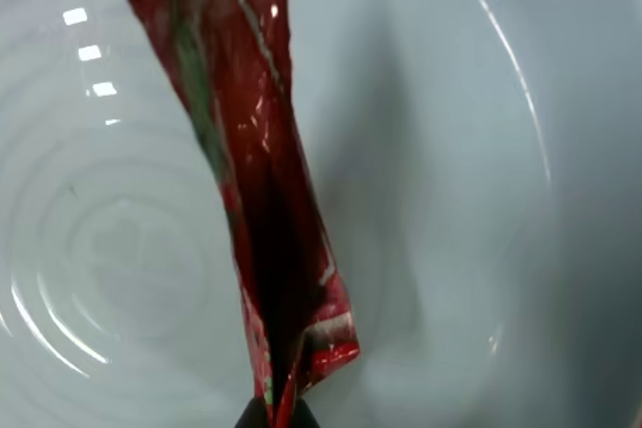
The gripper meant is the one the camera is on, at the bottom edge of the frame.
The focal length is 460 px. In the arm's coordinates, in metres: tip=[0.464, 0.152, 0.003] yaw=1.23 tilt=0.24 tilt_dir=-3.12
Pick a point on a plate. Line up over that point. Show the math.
Plate: pixel (42, 383)
Where the gripper would land: (277, 404)
Offset right in the picture ~ -0.054 m
Offset up in the picture ~ 0.002 m
Picture right, in the arm's axes = (cos(yaw), sin(yaw)) = (cos(1.23), sin(1.23)) = (0.334, 0.942)
Picture up, in the arm's axes = (-sin(yaw), cos(yaw)) = (-0.942, 0.334)
Move = offset right * picture right + offset up * picture up = -0.054 * (0.334, 0.942) + 0.002 * (-0.942, 0.334) = (-0.020, -0.050) m
Goal = tip + move = (0.464, 0.152) + (-0.020, -0.050) = (0.444, 0.102) m
Distance to move = sqrt((-0.020)**2 + (-0.050)**2) = 0.054 m
Lined up to begin with (within 0.02 m)? 0.054 >= 0.02, so no
